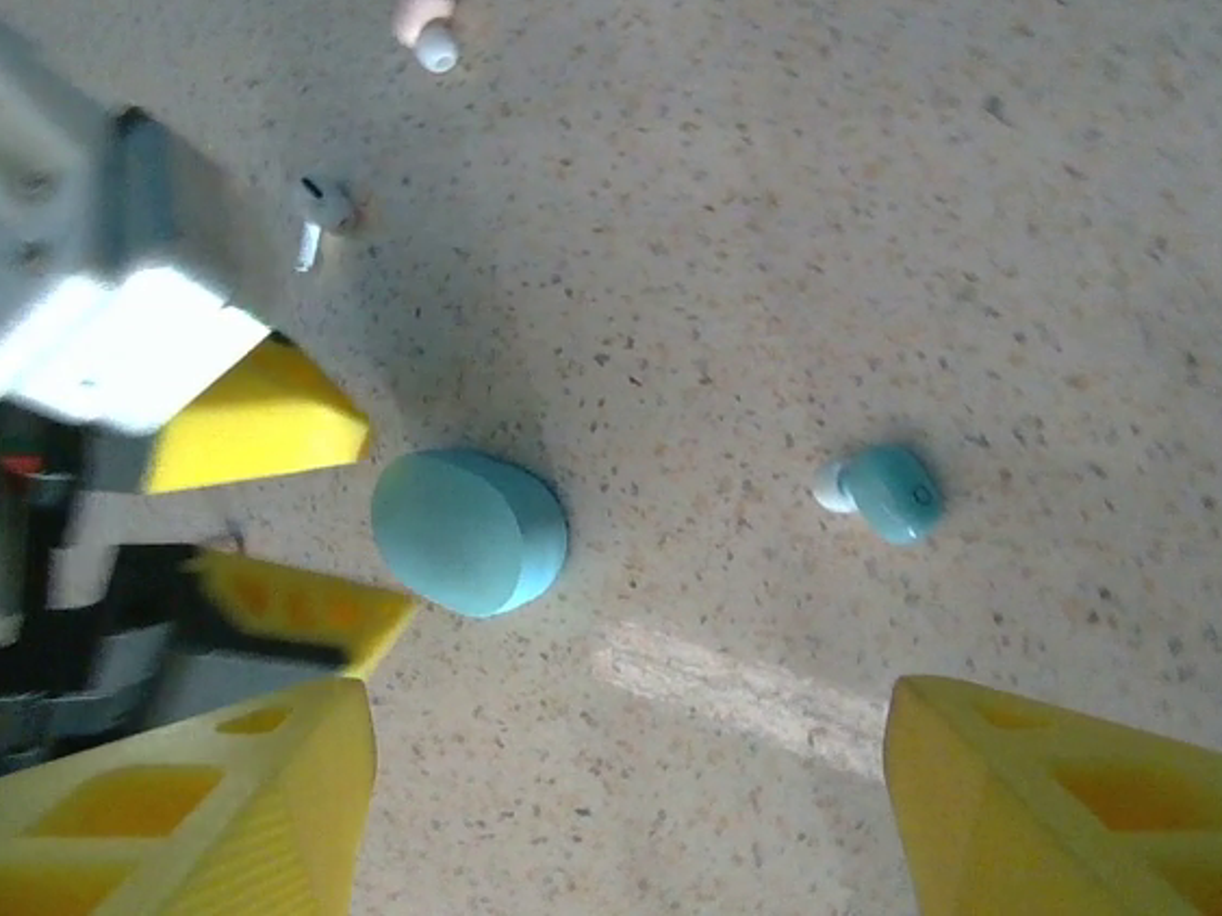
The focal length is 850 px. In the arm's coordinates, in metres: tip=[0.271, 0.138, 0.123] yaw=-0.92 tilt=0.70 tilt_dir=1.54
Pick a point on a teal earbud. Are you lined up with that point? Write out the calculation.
Teal earbud: pixel (884, 491)
Spot straight below the gripper: (896, 549)
Gap right in the picture ≈ -0.001 m
Gap up in the picture ≈ 0.012 m
Picture right, in the arm's axes = (cos(yaw), sin(yaw)) = (cos(-0.92), sin(-0.92)) = (0.606, -0.796)
Picture up, in the arm's axes = (-sin(yaw), cos(yaw)) = (0.796, 0.606)
Move = gap right × picture right + gap up × picture up = -0.001 × (0.606, -0.796) + 0.012 × (0.796, 0.606) = (0.009, 0.008) m
Target = tip + move = (0.271, 0.138) + (0.009, 0.008) = (0.280, 0.146) m
Length of the move = √(0.009² + 0.008²) = 0.012 m
Lined up (within 0.02 m)? 0.012 < 0.02, so yes
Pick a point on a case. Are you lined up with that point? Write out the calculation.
Case: pixel (467, 530)
Spot straight below the gripper: (896, 549)
Gap right in the picture ≈ -0.109 m
Gap up in the picture ≈ -0.004 m
Picture right, in the arm's axes = (cos(yaw), sin(yaw)) = (cos(-0.92), sin(-0.92)) = (0.606, -0.796)
Picture up, in the arm's axes = (-sin(yaw), cos(yaw)) = (0.796, 0.606)
Move = gap right × picture right + gap up × picture up = -0.109 × (0.606, -0.796) + (-0.004) × (0.796, 0.606) = (-0.069, 0.084) m
Target = tip + move = (0.271, 0.138) + (-0.069, 0.084) = (0.202, 0.222) m
Length of the move = √((-0.069)² + 0.084²) = 0.109 m
Lined up (within 0.02 m)? 0.109 ≥ 0.02, so no
